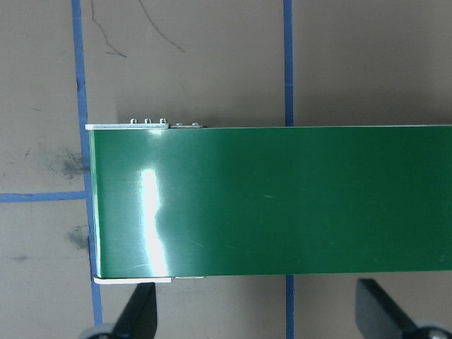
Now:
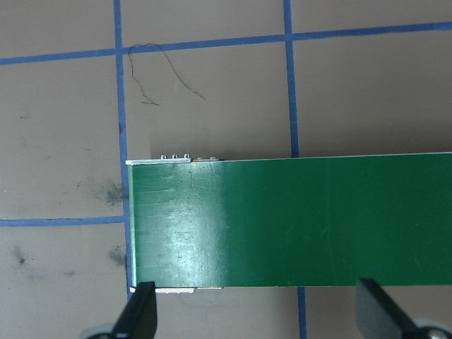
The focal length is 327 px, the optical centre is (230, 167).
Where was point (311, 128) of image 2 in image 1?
[308, 92]
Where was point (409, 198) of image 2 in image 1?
[420, 175]
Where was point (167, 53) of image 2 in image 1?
out of view
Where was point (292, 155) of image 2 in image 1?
[286, 123]
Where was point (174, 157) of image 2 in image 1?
[147, 121]
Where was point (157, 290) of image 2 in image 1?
[126, 281]
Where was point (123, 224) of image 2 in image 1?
[84, 201]
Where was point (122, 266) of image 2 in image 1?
[84, 250]
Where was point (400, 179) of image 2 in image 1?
[412, 153]
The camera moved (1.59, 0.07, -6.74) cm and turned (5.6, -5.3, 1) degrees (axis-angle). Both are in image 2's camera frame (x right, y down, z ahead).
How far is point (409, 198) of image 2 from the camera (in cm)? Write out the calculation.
Same point in image 1: (420, 175)
Lens distortion: small
Corrected for the turn = (420, 175) rotated by (-5.6, 5.3, -1) degrees = (465, 205)
Parallax in x = 465 − 409 = 56 px
Pixels from centre = 465 − 230 = 235 px
Depth = (focal length × move right − pixels from centre × move ahead) / parallax = (327 × 1.59 − 235 × (-6.74)) / 56 = (519.93 − (-1583.9)) / 56 = 2103.83 / 56 = 37.6 cm
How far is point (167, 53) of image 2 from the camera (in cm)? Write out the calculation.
Same point in image 1: out of view, so can't triangulate
Depth ≈ 46.5 cm
